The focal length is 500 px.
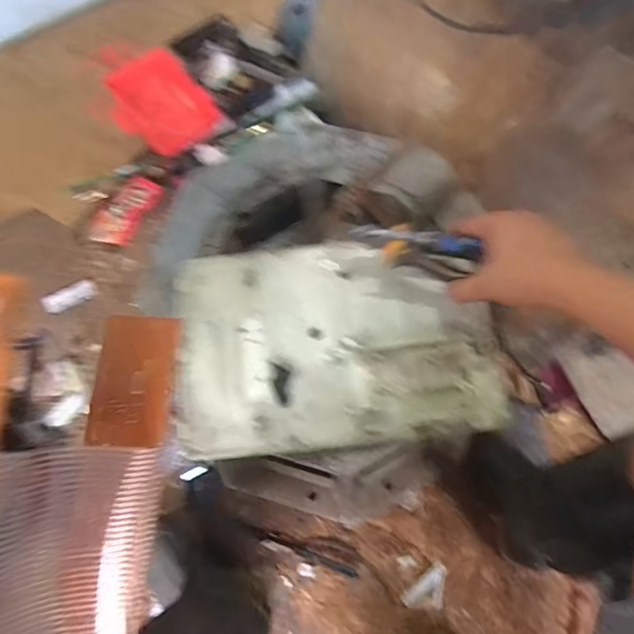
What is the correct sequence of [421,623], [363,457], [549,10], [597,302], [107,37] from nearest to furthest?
[597,302] < [363,457] < [549,10] < [421,623] < [107,37]

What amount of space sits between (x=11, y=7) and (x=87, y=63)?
0.200m

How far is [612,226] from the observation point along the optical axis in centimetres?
68.1

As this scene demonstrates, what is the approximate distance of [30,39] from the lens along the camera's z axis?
113.1 cm

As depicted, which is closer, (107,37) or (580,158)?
(580,158)

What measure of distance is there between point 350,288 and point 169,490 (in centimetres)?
48.9

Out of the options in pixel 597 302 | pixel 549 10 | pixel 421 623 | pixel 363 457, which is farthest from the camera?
pixel 421 623

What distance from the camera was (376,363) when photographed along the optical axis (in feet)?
1.658

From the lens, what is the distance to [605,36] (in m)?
0.593

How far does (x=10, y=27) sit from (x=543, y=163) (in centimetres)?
116.0

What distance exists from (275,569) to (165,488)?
21.3 cm

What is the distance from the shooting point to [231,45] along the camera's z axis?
94.4 centimetres

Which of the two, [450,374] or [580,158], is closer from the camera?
[450,374]

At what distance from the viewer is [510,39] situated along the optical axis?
680 millimetres

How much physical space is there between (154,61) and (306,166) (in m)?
0.523

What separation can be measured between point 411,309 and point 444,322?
0.037m

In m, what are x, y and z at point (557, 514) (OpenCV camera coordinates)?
(0.298, 0.244, 0.626)

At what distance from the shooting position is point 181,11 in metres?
1.202

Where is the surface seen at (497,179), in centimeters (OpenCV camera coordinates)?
(28.1, -21.3, 78.4)

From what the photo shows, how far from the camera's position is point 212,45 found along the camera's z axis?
945 mm

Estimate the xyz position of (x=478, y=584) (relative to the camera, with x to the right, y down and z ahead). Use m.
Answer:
(0.247, 0.410, 0.775)

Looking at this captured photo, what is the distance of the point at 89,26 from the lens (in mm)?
1156
